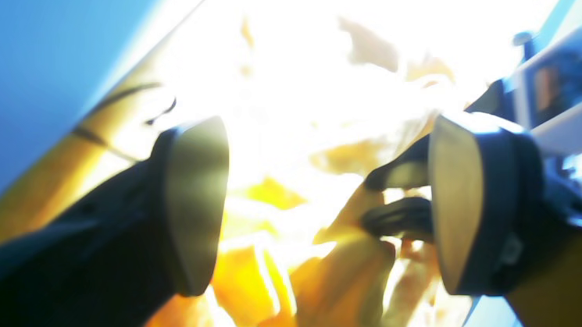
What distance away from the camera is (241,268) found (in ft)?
0.60

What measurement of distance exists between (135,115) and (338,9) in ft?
0.44

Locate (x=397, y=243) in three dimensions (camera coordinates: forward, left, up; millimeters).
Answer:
(232, -60, -45)

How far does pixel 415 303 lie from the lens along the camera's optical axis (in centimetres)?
22.5

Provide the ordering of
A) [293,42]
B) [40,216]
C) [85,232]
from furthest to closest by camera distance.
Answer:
[293,42], [40,216], [85,232]

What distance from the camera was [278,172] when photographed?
0.22 m

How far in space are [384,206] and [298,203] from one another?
4.9 cm

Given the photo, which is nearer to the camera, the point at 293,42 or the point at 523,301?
the point at 523,301

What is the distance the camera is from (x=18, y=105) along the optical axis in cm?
17.4

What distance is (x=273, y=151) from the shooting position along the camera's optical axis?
0.721ft

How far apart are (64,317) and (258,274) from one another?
119 mm

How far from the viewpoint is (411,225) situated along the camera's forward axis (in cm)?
22.2

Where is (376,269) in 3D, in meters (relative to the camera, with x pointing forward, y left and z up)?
(0.223, -0.046, -0.057)

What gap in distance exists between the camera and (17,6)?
17.9 cm

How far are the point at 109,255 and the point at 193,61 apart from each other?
15.0 centimetres

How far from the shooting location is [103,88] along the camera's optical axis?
19.0 centimetres

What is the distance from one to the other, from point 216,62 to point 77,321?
0.535 feet

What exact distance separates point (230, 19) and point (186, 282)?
0.532 feet

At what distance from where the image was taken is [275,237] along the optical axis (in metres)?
0.21

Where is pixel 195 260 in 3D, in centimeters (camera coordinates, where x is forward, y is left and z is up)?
(9.7, 2.1, -2.2)

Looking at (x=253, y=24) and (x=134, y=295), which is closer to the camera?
(x=134, y=295)

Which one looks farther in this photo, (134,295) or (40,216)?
(40,216)

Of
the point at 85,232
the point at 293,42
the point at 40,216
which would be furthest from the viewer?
the point at 293,42
